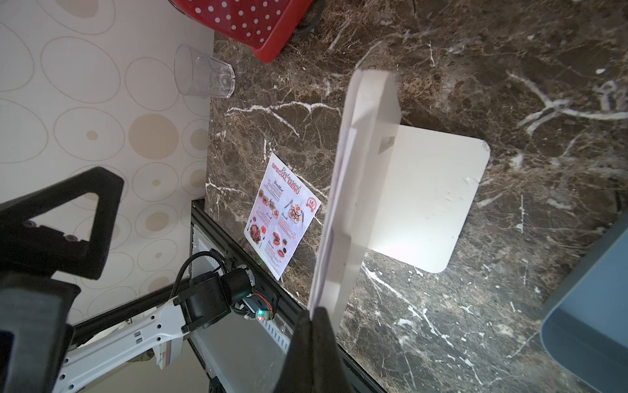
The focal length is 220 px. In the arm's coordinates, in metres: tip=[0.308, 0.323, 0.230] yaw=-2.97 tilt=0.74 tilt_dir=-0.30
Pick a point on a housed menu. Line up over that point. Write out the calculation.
Housed menu: pixel (334, 210)
Spot straight below the gripper: (427, 221)
Offset right in the picture ≈ 0.006 m, after correcting for the viewing angle (in raw pixels, the point is left of the landing spot)
Offset up in the picture ≈ 0.046 m
Picture right, in the arm's axes = (cos(yaw), sin(yaw)) = (cos(-2.97), sin(-2.97)) = (-0.985, -0.171)
Picture up, in the arm's axes = (-sin(yaw), cos(yaw)) = (0.171, -0.985)
Move = offset right * picture right + offset up * picture up = 0.006 * (-0.985, -0.171) + 0.046 * (0.171, -0.985) = (0.002, -0.046) m
Target = tip + move = (0.308, 0.323) + (0.002, -0.046) = (0.310, 0.277) m
Distance to move = sqrt(0.002^2 + (-0.046)^2) = 0.046 m
Lined up before moving (within 0.02 m)? 0.046 >= 0.02, so no
